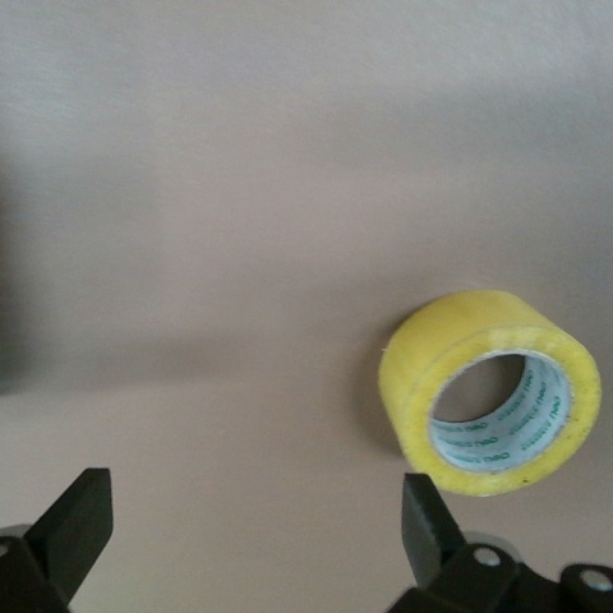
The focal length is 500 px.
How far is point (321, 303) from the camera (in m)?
0.286
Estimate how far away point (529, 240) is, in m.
0.278
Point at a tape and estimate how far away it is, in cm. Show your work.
Position in the image: (498, 452)
Edge pixels: (396, 331), (567, 458)
Size in pixels = sqrt((567 - 396)^2 + (458 - 331)^2) = 213 px
Real size ≈ 12.3 cm
Depth = focal length * real size / size in pixels = 500 * 12.3 / 213 = 28.9 cm
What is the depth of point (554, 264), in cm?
28.5
